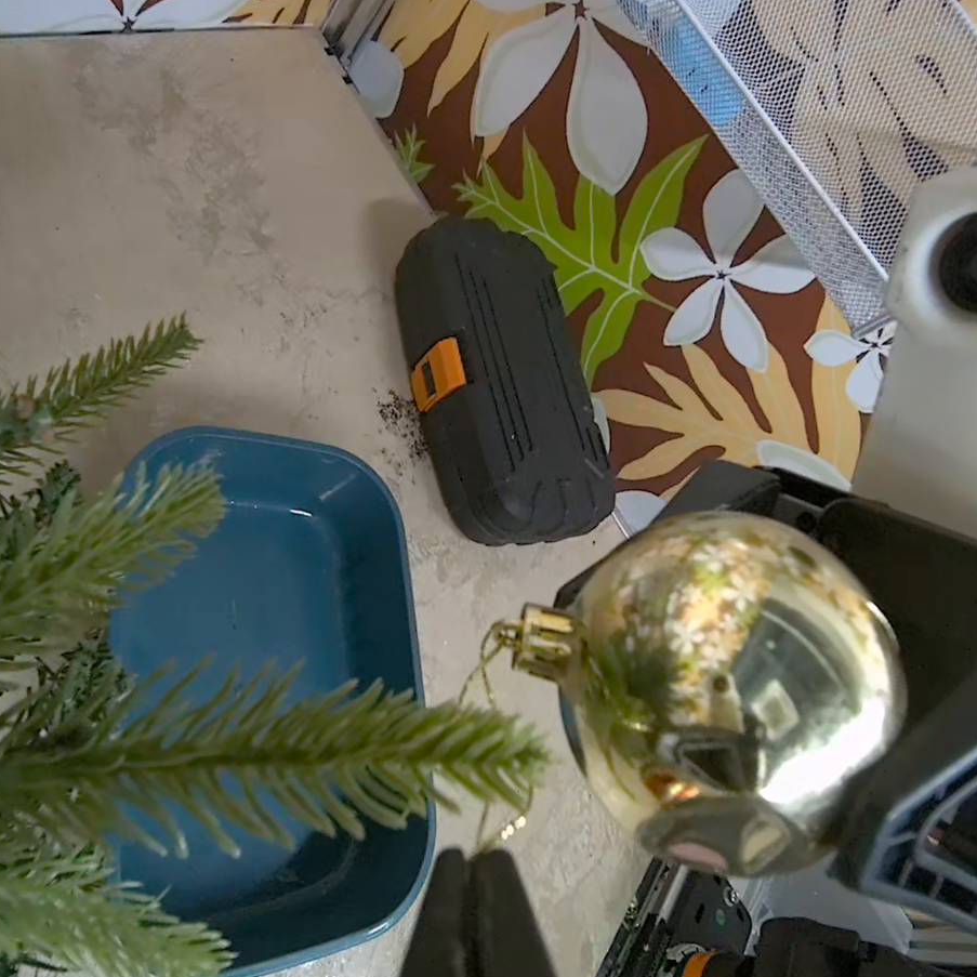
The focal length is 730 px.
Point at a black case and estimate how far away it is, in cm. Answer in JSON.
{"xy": [510, 425], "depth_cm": 53.8}
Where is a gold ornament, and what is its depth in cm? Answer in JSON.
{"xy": [718, 660], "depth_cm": 11.0}
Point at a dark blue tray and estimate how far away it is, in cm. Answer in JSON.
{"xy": [293, 588], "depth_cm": 45.7}
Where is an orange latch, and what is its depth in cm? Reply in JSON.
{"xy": [437, 375], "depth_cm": 55.0}
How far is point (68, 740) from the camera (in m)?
0.111
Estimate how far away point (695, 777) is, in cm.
10.9
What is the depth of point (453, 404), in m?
0.541
